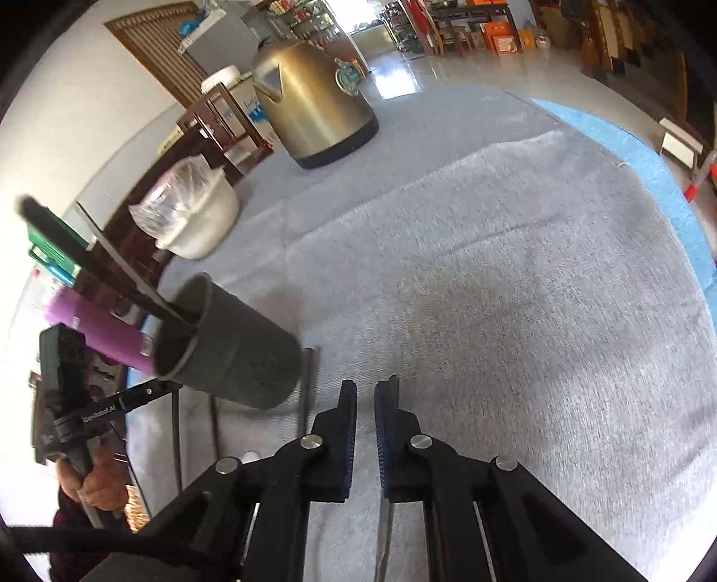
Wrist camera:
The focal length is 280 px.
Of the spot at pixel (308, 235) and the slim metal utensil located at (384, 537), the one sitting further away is the spot at pixel (308, 235).
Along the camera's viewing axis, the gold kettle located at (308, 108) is 28.9 cm out.
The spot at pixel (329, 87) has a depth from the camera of 27.6 cm.
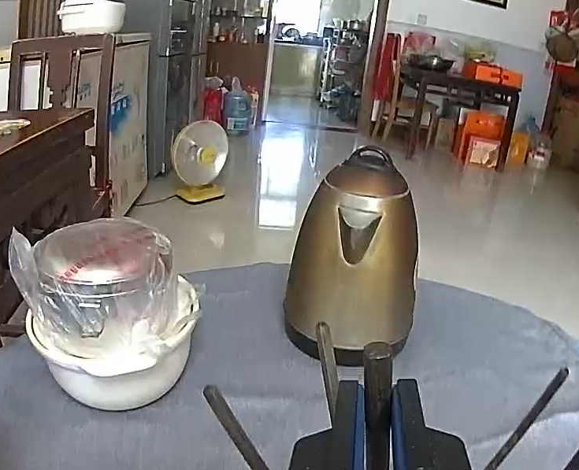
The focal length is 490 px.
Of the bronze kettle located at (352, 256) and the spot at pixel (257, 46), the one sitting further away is the spot at pixel (257, 46).
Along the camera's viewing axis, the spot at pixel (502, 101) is 371.1 cm out.
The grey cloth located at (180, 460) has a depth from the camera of 39.0 cm.
